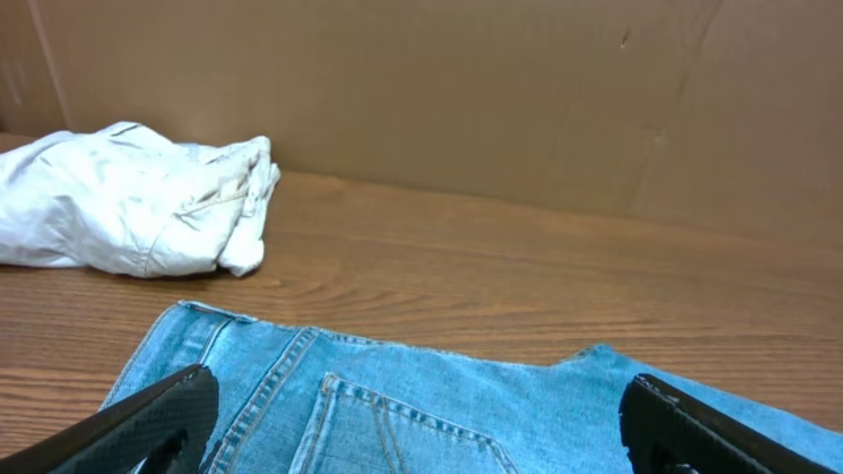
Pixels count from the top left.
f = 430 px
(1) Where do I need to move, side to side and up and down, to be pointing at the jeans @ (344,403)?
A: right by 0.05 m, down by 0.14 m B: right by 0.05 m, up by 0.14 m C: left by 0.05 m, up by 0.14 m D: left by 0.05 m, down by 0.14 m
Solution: D
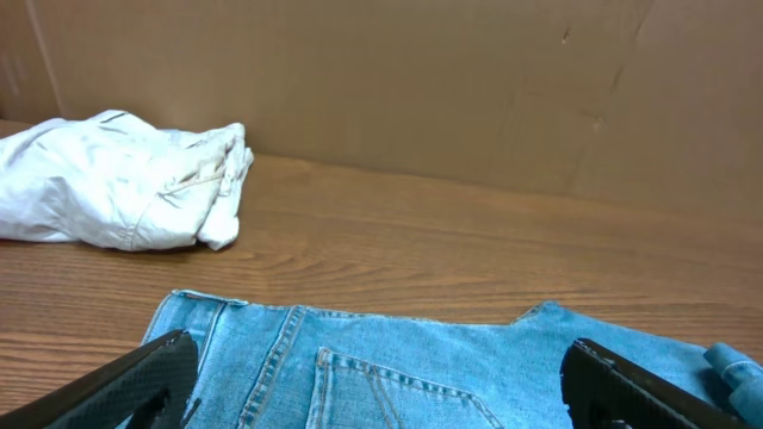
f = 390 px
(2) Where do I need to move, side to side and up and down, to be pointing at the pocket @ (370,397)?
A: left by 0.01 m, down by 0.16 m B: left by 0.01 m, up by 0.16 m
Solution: A
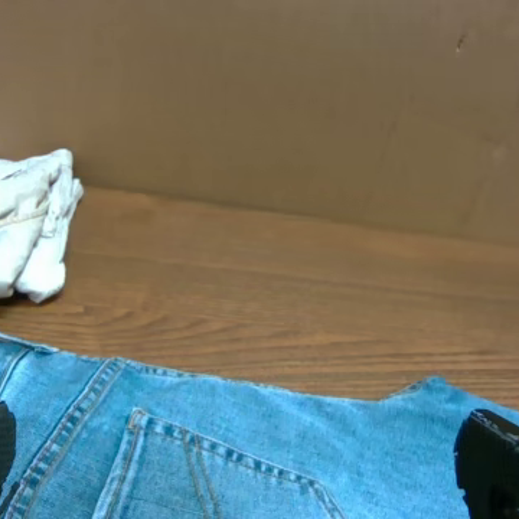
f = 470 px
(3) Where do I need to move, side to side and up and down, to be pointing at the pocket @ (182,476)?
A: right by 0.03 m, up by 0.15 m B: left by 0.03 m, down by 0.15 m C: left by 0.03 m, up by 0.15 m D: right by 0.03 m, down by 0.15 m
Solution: B
